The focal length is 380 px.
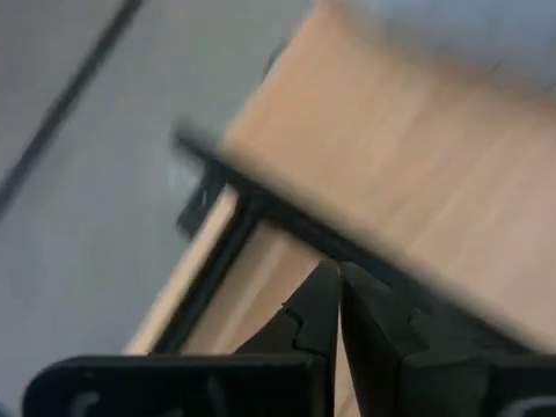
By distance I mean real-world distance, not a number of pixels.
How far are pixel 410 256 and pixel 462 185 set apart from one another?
4.9cm

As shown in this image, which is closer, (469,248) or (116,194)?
(469,248)

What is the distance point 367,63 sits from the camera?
232 millimetres

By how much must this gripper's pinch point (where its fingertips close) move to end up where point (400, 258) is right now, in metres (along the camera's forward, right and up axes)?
(0.089, 0.048, -0.007)

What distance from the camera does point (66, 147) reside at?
4.362 ft

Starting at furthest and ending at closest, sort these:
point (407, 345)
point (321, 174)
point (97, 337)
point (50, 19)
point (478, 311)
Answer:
point (50, 19)
point (97, 337)
point (321, 174)
point (478, 311)
point (407, 345)

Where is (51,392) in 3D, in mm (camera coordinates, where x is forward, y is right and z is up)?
(37, -22, -18)

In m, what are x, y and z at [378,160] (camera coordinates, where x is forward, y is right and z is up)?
(0.216, 0.059, 0.028)

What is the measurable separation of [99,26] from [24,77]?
0.339 m

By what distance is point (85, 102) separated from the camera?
4.448ft

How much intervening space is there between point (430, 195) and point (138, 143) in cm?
120.3

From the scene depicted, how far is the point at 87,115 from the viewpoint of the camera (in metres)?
1.340

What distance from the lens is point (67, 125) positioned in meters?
1.351

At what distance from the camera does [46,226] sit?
4.178 feet

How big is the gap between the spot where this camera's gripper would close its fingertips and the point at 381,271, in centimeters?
9.7

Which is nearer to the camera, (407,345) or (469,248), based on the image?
(407,345)

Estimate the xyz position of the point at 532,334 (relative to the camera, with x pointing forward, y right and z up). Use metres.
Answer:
(0.171, 0.123, -0.061)

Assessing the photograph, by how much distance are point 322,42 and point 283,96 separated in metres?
0.042

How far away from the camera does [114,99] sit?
1327mm

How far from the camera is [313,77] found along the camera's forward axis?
0.236m

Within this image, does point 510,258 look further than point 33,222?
No

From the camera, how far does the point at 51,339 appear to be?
1181 mm

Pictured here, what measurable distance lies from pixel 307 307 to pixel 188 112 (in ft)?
4.072

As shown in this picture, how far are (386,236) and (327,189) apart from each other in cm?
4.4

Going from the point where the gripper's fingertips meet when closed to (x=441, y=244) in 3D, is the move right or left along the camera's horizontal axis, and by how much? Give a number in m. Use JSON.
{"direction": "right", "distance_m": 0.070}

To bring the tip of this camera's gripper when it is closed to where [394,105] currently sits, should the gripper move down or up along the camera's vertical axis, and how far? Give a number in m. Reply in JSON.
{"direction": "up", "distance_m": 0.082}

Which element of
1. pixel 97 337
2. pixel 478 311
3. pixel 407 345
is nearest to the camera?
pixel 407 345
